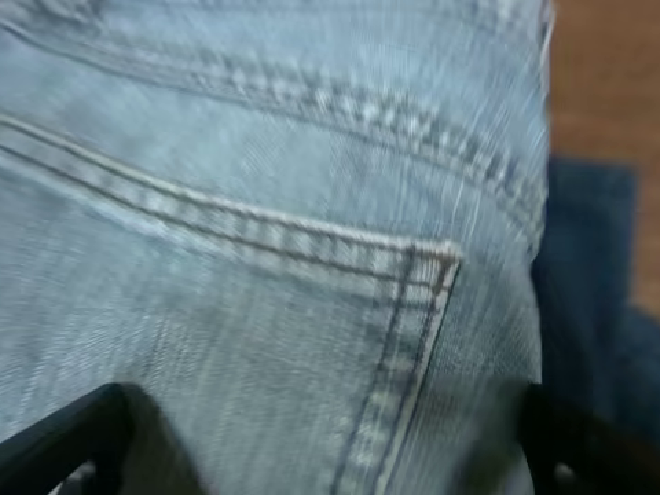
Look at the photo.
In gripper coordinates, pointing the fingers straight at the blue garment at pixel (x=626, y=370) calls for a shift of 9.4 cm to the right and 2.4 cm down.
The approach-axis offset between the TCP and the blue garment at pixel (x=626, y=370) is 3.8 cm.
